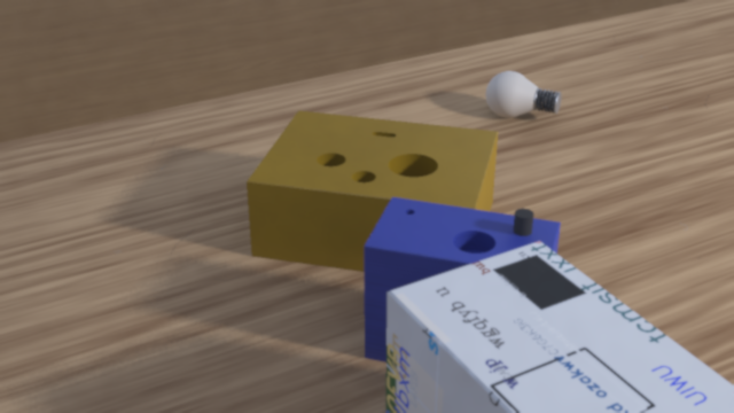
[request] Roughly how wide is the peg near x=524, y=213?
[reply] 0.7 cm.
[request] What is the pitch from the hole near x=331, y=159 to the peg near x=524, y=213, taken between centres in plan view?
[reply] 11.7 cm.
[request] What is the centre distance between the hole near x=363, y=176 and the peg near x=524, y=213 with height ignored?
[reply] 9.4 cm.
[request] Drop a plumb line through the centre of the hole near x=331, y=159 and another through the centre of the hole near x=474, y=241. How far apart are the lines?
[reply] 11.1 cm.
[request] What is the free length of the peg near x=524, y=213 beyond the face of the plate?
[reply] 0.8 cm.
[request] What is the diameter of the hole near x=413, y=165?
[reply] 2.4 cm.
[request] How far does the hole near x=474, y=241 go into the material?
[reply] 0.9 cm.
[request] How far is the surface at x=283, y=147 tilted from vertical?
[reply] 90 degrees.
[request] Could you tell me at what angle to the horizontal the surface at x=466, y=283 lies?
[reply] 0 degrees.
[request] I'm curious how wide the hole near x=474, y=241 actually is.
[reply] 1.6 cm.
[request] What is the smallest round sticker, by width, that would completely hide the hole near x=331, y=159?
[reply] 1.4 cm.
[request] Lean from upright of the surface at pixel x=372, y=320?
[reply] 0 degrees.
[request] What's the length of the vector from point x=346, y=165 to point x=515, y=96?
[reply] 16.5 cm.
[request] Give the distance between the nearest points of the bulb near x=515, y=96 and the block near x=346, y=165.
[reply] 9.4 cm.
